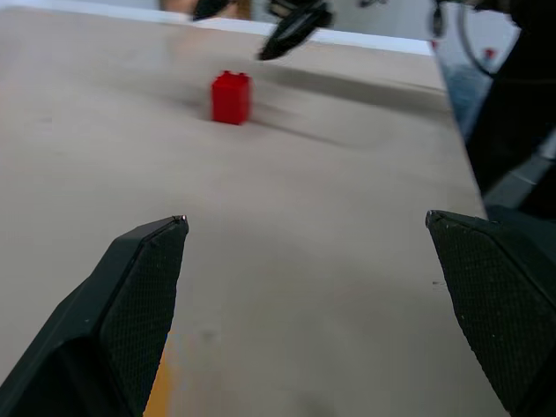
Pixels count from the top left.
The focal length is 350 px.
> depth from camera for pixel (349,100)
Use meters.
0.401 m
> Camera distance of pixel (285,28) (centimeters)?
34.3 cm
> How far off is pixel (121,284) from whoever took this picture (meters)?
0.065 m
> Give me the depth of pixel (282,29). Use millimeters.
345 mm
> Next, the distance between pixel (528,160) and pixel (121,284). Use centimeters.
107.8 cm
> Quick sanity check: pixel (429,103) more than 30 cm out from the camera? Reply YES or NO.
YES
